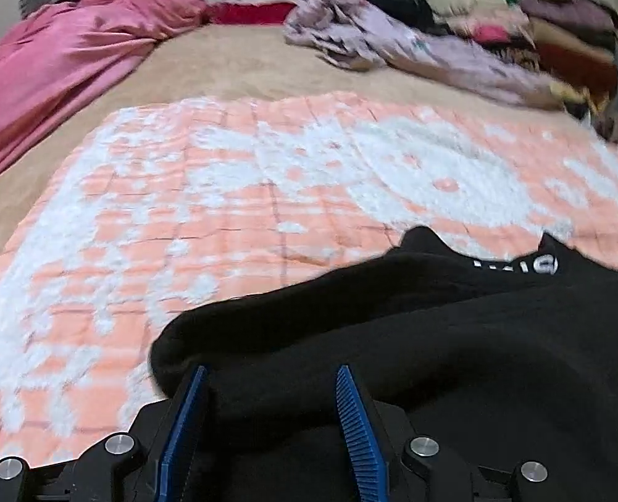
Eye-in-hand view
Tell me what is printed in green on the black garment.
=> The visible lettering on the black garment is white, not green.
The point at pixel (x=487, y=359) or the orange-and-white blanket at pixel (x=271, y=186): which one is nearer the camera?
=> The point at pixel (x=487, y=359)
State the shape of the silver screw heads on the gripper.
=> Round
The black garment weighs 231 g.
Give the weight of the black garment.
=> 231 g
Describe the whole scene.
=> A gripper with two fingers is positioned over a black garment lying on an orange and white patterned cloth. Behind it is a tan surface with a pink fabric on the left and a crumpled pale purple cloth farther back. More clothes are piled up toward the top right.
